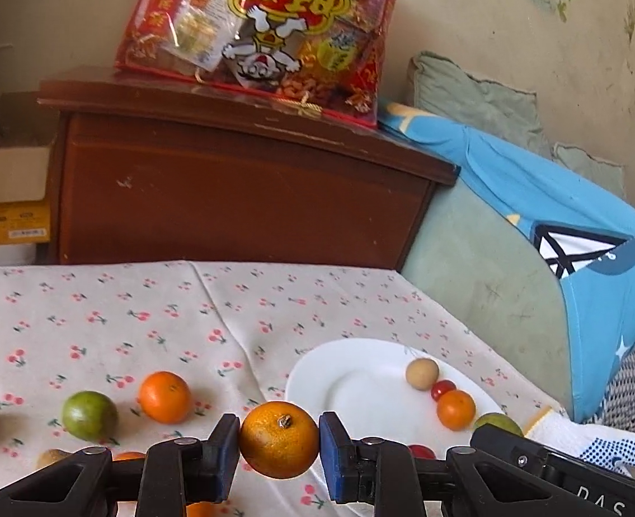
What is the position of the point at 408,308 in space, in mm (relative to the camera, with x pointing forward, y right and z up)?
(490, 109, -58)

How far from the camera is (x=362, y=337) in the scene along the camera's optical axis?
39.5cm

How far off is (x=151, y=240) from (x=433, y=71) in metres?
0.610

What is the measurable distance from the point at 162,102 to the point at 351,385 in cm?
29.4

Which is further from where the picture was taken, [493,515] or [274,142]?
[274,142]

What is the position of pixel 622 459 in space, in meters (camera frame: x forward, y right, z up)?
(0.273, 0.286, -0.166)

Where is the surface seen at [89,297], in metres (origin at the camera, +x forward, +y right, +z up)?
(0.312, -0.190, -0.028)

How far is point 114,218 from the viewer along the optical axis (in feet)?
1.259

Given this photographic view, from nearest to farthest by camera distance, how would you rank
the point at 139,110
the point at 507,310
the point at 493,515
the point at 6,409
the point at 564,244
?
the point at 493,515 → the point at 6,409 → the point at 139,110 → the point at 564,244 → the point at 507,310

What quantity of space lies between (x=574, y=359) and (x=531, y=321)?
0.069 metres

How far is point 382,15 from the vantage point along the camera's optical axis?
0.512m

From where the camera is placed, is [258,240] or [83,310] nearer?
[83,310]

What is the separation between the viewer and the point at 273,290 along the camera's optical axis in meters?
0.420

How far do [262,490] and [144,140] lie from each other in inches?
12.55

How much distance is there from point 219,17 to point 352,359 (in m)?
0.457

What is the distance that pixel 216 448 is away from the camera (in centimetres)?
10.3

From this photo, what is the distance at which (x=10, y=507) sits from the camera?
0.051m

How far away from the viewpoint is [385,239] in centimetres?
55.5

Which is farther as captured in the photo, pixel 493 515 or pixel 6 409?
pixel 6 409

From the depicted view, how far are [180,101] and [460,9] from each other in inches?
32.55

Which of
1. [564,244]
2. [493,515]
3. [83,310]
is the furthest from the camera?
[564,244]

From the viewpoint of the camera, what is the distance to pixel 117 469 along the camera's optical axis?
8.1cm

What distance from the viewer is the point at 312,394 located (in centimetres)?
28.6
